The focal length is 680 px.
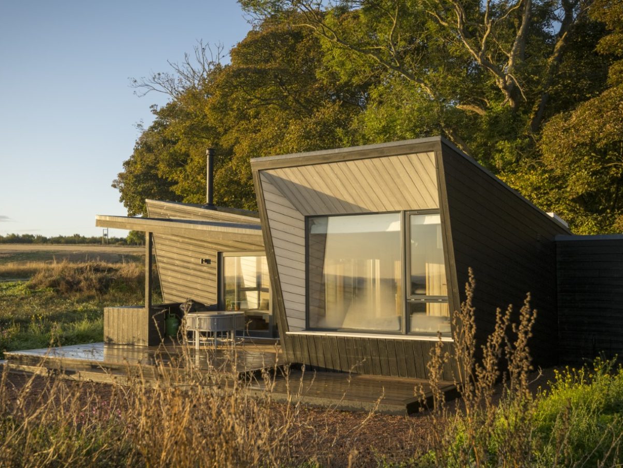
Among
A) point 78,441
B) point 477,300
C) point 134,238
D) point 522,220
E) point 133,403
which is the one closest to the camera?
point 78,441

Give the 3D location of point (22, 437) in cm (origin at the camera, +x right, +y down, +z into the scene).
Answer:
(-137, 96, 318)

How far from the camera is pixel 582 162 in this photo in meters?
15.7

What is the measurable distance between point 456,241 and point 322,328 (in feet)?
7.23

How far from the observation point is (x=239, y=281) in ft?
37.9

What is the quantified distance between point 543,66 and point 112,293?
47.4 feet

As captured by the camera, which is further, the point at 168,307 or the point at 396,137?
the point at 396,137

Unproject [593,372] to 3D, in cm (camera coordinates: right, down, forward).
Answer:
(378, 185, 918)

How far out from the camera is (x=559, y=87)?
57.3ft

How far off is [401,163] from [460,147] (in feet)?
35.2

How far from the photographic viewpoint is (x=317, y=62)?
22278mm

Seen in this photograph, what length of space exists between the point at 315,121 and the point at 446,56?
13.4ft

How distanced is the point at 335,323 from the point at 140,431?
224 inches

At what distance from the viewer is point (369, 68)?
19.1 meters

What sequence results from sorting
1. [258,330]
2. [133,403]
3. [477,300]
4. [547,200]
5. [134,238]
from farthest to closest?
[134,238] → [547,200] → [258,330] → [477,300] → [133,403]

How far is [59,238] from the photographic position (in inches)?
1777

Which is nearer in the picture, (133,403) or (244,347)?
(133,403)

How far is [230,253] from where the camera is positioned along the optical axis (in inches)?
456

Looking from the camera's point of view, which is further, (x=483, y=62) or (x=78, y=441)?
(x=483, y=62)

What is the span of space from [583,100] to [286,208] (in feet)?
40.7

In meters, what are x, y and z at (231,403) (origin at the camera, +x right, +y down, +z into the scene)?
(-0.34, 0.71, 2.85)

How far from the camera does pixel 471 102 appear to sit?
1899 centimetres

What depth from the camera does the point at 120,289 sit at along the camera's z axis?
22.3m
